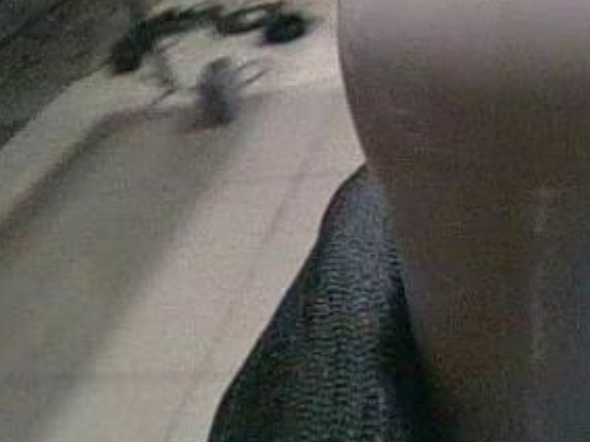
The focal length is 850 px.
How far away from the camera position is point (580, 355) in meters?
0.056

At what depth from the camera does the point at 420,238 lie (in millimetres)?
56

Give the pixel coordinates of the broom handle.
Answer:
(545, 161)

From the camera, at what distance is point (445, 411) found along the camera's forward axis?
6.4 cm

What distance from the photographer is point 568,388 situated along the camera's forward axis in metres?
0.058

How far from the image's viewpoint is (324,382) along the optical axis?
6.2 centimetres
